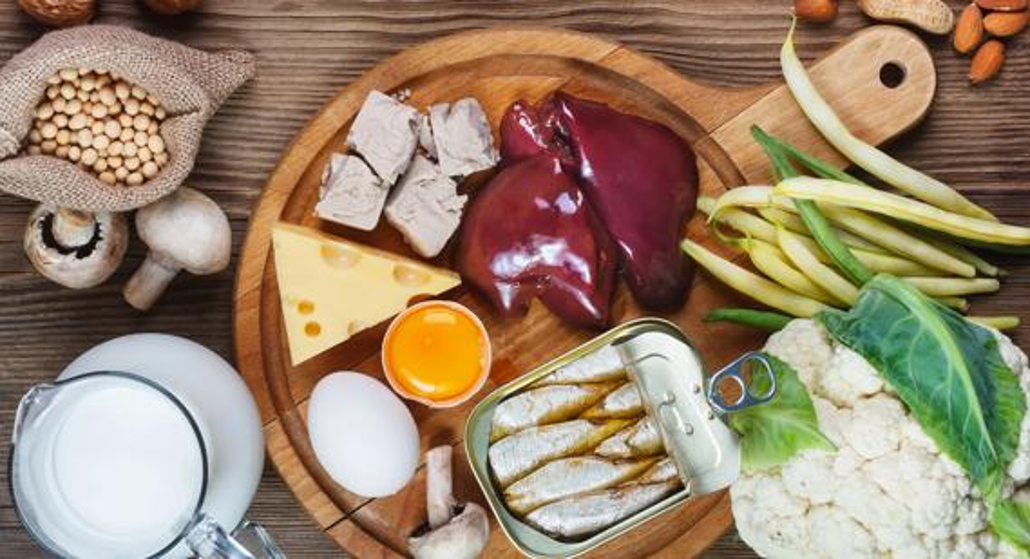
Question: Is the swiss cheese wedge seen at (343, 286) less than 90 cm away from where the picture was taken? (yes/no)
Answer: Yes

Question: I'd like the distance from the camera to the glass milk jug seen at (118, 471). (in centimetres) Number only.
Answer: 62.2

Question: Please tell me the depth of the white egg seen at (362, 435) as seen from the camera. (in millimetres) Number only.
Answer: 695

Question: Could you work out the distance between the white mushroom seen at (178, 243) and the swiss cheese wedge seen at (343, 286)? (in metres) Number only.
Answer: 0.069

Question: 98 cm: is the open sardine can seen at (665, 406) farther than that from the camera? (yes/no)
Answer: No

